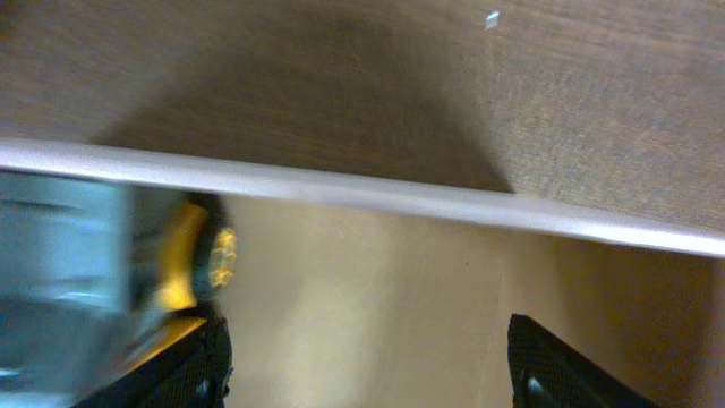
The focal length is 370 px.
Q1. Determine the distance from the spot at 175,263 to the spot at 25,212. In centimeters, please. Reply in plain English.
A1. It's about 3.7 centimeters.

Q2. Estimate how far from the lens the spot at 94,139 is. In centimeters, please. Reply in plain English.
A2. 15.0 centimeters, roughly.

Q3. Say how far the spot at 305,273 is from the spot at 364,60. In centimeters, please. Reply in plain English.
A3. About 9.3 centimeters, straight-line.

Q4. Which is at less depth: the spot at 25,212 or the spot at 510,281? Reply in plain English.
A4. Going with the spot at 25,212.

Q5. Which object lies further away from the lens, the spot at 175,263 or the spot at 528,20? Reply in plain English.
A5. That would be the spot at 528,20.

